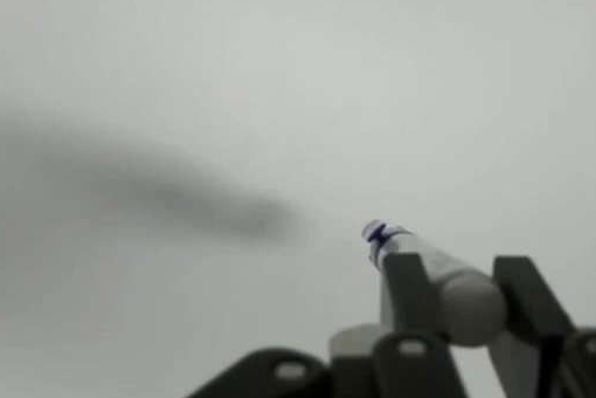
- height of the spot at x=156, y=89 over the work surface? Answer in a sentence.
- It's 0.0 inches up.
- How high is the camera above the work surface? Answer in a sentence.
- The camera is at 8.5 inches.
